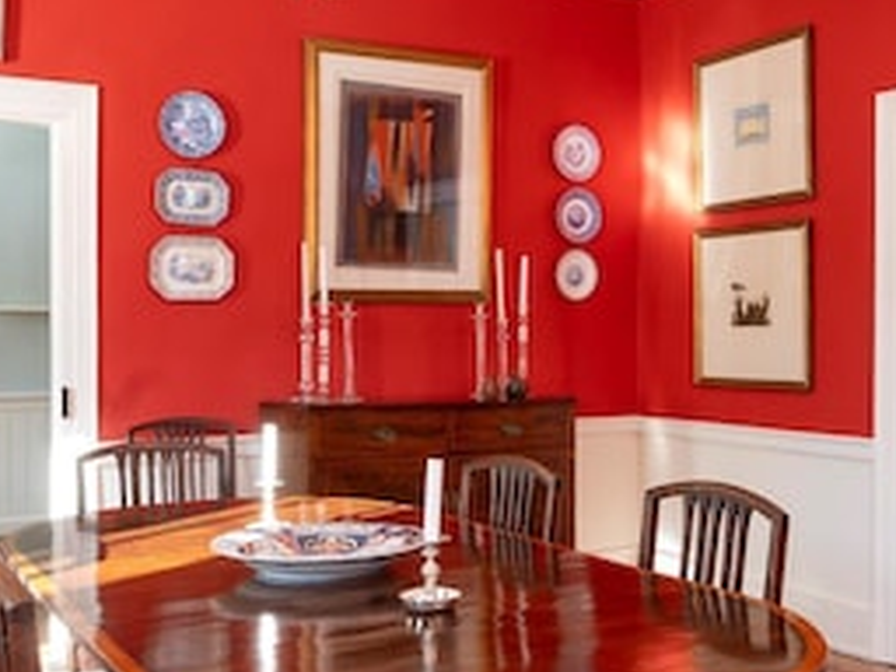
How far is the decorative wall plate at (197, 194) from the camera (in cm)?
431.6
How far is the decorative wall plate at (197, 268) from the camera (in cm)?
431.4
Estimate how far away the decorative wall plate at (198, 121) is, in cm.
431.2
